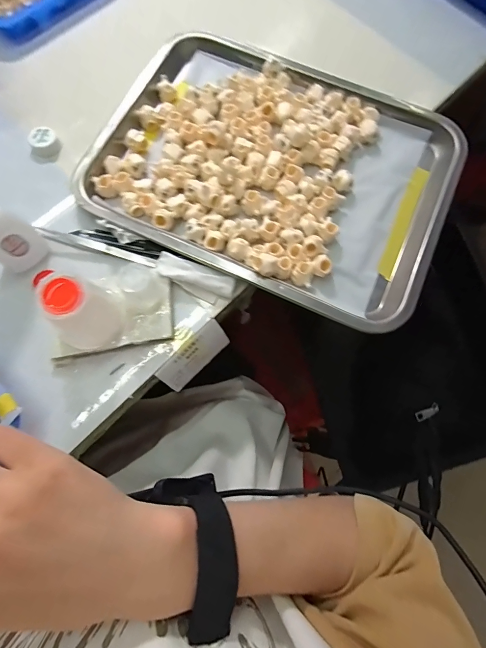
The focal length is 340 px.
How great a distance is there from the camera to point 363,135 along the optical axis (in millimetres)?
368

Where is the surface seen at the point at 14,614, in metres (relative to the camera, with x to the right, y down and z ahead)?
(-0.089, 0.113, 0.134)

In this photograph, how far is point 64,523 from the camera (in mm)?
151

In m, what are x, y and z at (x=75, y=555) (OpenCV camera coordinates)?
(-0.072, 0.100, 0.149)

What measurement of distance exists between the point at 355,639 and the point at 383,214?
0.34 meters

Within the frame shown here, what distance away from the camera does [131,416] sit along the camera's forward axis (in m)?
0.43

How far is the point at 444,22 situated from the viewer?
42.73 inches

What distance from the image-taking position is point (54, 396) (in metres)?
0.30

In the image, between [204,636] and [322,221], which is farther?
[322,221]

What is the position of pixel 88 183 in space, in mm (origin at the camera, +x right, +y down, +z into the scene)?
(-157, -142, 350)

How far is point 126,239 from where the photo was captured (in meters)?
0.33

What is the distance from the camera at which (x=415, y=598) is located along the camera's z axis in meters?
0.21

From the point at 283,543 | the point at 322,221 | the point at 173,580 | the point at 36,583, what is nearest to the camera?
the point at 36,583

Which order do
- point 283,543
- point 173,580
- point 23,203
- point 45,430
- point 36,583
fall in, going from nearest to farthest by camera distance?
1. point 36,583
2. point 173,580
3. point 283,543
4. point 45,430
5. point 23,203

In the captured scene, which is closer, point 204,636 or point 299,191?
point 204,636

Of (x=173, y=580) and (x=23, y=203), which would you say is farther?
(x=23, y=203)

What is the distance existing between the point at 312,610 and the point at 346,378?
1.212ft

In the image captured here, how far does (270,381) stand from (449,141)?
380 millimetres

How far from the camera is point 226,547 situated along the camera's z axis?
18.2cm

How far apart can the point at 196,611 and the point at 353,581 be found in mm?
105

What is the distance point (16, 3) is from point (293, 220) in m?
0.42

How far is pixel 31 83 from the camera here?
1.360 ft
